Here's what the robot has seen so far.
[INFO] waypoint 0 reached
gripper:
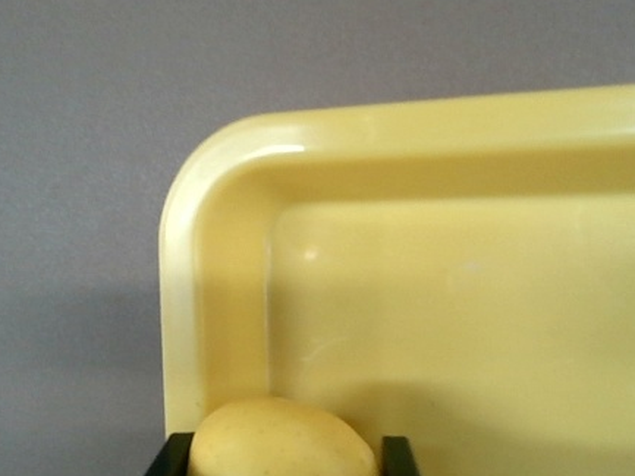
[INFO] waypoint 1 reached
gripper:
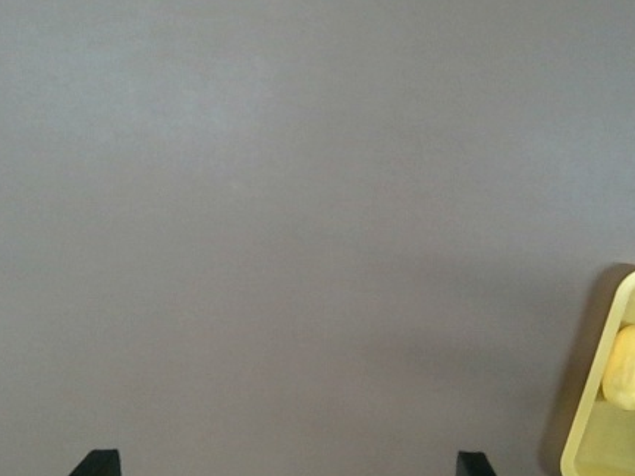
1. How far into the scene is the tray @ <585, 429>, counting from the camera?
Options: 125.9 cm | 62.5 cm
62.5 cm
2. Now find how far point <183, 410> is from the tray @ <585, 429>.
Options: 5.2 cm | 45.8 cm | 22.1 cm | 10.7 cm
45.8 cm
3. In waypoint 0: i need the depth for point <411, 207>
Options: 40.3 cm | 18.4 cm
18.4 cm
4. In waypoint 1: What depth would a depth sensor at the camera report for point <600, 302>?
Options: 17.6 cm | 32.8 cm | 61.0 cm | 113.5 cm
61.0 cm
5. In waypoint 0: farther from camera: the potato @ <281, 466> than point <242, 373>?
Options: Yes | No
No
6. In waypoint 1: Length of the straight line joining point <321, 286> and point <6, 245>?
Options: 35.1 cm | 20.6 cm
35.1 cm
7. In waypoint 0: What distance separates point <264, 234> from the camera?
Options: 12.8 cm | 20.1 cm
20.1 cm
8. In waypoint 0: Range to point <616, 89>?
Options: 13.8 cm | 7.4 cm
13.8 cm
